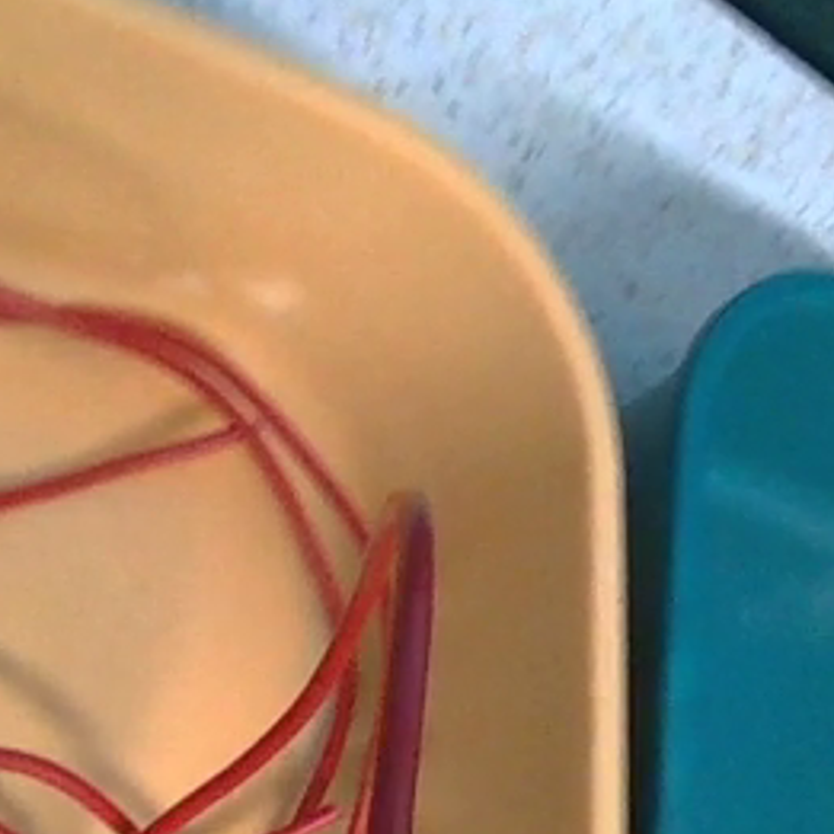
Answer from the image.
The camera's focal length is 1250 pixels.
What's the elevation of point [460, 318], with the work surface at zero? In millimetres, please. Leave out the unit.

50

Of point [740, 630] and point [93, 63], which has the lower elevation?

point [740, 630]

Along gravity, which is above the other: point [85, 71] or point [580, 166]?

point [85, 71]

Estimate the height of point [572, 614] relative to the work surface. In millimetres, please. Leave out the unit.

58

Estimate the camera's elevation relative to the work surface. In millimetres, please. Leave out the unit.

196

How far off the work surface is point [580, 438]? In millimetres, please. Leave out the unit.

61

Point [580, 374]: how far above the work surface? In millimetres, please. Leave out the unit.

63

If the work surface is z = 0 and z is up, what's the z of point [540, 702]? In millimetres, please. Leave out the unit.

51

